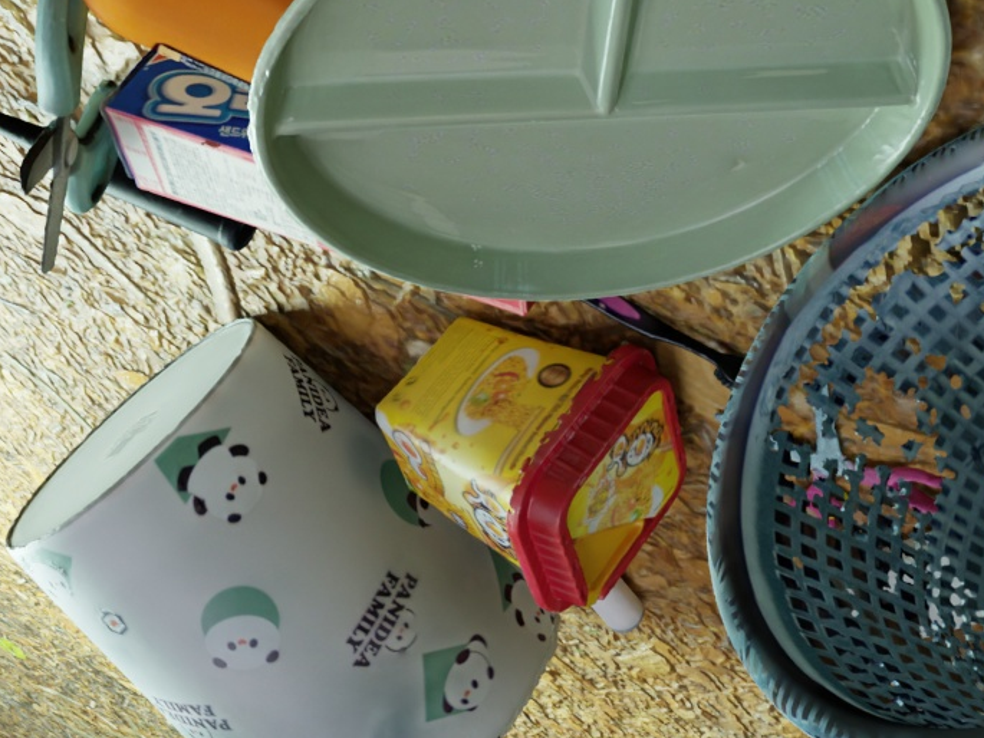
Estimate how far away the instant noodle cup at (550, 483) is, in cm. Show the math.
Opposite edges: (436, 341), (651, 534)
True span ≈ 14.6 cm
Span in pixels = √((651 - 436)² + (534 - 341)²) = 289 px
Focal length ≈ 1320 px
Depth = focal length · true span / span in pixels = 1320 · 14.6 / 289 = 66.7 cm
